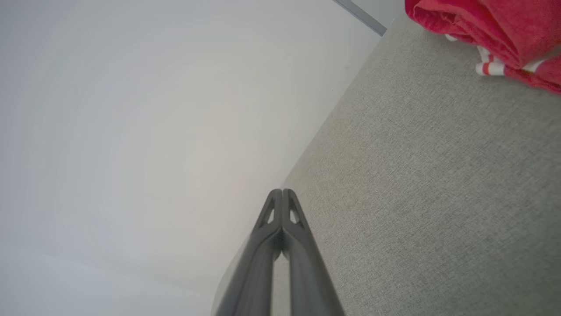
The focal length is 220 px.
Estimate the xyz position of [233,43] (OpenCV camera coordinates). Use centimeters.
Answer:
(-11.7, -32.7, 54.2)

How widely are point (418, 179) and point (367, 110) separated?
0.130 metres

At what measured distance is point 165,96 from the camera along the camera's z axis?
586mm

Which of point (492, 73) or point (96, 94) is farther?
point (96, 94)

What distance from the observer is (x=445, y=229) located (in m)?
0.145

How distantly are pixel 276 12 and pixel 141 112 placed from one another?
443 millimetres

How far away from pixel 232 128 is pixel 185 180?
0.239m

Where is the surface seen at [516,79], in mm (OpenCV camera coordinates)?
(161, -63, 137)

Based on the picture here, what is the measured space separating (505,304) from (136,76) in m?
0.737

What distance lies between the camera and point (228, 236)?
834mm

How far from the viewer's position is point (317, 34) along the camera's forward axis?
0.548m

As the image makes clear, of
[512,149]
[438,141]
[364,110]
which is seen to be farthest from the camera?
[364,110]

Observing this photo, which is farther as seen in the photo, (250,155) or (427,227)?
(250,155)

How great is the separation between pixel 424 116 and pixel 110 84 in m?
0.693

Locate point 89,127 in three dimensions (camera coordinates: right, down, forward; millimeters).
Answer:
(-519, -123, 574)

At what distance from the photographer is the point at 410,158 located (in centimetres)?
18.8

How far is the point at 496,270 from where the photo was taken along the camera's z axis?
11.6 cm

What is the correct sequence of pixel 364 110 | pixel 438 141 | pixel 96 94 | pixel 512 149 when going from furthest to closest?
pixel 96 94
pixel 364 110
pixel 438 141
pixel 512 149

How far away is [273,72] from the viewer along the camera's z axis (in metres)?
0.583

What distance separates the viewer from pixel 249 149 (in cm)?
68.6

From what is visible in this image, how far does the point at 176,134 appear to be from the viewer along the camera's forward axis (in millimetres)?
640

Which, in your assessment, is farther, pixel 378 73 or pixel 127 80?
pixel 127 80

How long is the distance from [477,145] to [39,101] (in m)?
0.839
